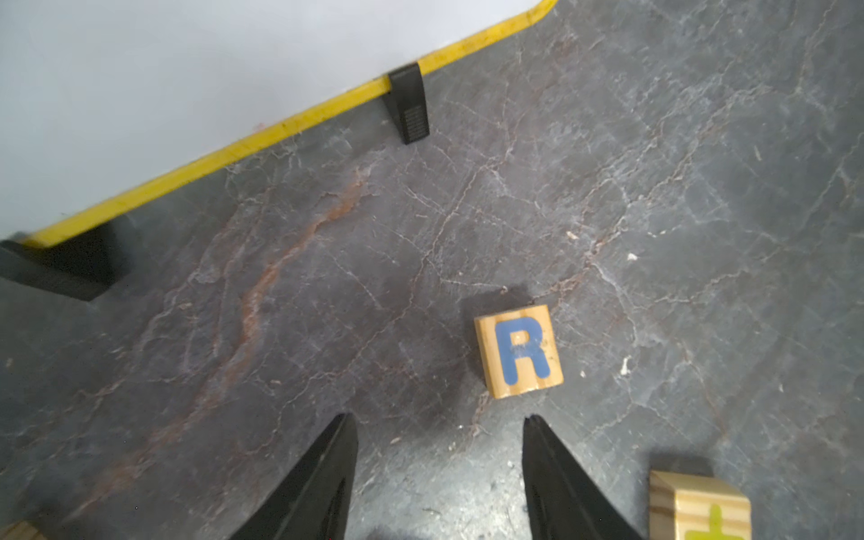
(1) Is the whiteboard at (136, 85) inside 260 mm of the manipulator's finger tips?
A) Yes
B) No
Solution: A)
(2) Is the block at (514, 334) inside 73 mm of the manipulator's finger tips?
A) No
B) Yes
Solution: B)
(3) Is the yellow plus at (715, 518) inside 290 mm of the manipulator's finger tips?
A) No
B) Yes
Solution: B)
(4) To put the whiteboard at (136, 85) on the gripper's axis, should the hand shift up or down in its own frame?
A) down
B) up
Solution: B)
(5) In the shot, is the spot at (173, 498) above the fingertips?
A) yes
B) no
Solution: B)
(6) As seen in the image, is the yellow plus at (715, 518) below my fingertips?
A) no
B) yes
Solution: B)
